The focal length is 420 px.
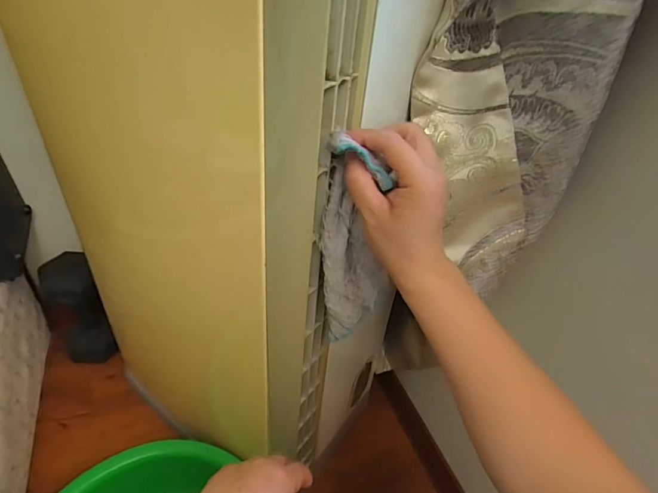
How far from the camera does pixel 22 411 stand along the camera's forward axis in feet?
2.587

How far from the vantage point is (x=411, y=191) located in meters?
0.304

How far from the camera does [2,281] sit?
0.740m

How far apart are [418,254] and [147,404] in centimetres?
84.4

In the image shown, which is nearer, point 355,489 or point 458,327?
point 458,327

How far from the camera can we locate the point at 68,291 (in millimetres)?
880

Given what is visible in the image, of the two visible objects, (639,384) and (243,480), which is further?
(639,384)

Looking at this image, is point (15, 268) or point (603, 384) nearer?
point (603, 384)

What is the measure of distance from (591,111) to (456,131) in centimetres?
11.2

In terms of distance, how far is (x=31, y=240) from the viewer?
90.3cm

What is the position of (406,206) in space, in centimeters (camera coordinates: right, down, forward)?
(5.6, -2.9, 30.6)

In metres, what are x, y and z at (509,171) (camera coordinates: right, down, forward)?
(0.168, -0.070, 0.396)

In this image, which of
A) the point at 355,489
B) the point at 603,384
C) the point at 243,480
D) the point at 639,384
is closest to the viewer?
the point at 243,480

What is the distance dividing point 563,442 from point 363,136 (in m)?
0.252

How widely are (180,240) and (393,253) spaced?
1.612 ft

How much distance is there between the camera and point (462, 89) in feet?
1.302

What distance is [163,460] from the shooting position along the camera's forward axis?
0.673 m

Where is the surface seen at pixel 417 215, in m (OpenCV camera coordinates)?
(0.064, -0.022, 0.306)

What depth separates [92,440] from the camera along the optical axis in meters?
0.868

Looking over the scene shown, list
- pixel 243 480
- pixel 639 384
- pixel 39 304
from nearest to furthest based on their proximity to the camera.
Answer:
pixel 243 480 → pixel 639 384 → pixel 39 304

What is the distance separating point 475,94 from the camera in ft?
1.283

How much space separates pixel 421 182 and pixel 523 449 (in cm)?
19.6

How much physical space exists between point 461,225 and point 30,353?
0.891 metres
